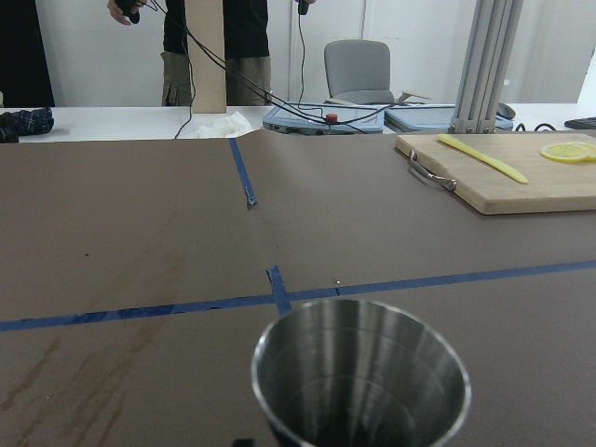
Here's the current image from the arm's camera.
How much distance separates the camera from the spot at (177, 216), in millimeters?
about 418 mm

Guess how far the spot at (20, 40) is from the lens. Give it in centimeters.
about 196.3 cm

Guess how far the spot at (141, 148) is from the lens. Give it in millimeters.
about 597 mm

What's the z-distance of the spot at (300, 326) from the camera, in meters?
about 0.152 m

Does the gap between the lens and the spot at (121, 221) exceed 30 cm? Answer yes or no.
yes

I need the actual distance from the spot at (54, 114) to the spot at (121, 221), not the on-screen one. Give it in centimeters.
about 93.0 cm

